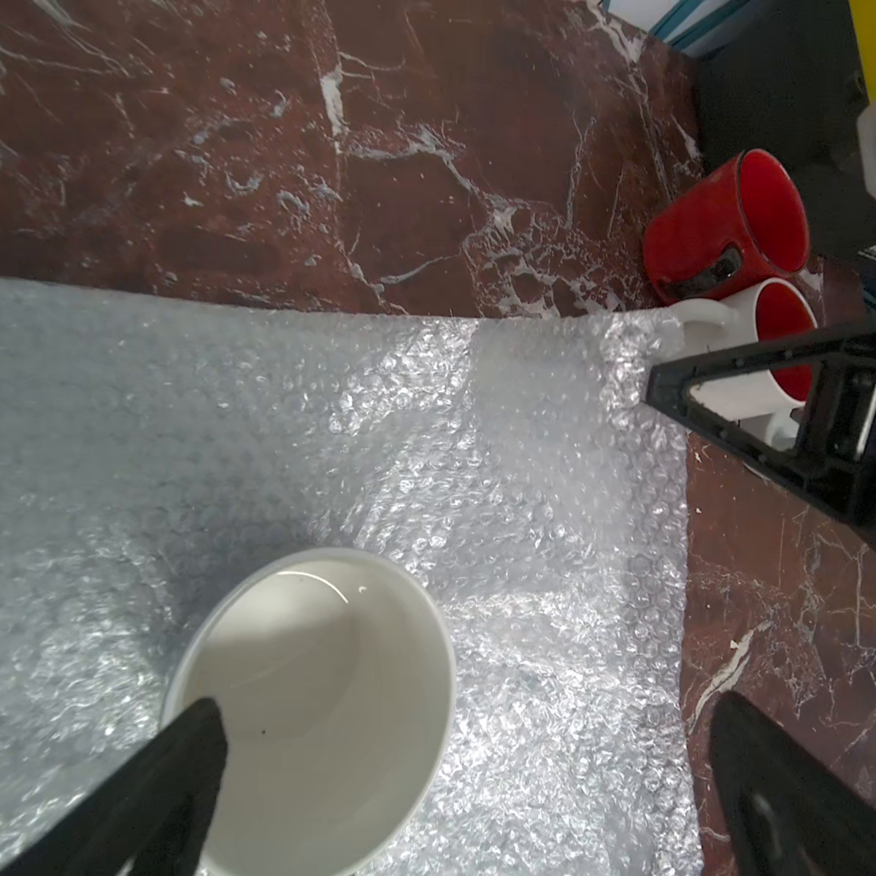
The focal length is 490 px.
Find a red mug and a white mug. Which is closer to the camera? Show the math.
Red mug: at (728, 239), depth ≈ 32.9 cm
White mug: at (319, 655), depth ≈ 22.2 cm
Compare the depths: 22.2 < 32.9
Closer: white mug
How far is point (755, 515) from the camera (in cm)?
42.3
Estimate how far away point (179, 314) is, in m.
0.209
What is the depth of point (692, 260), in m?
0.351
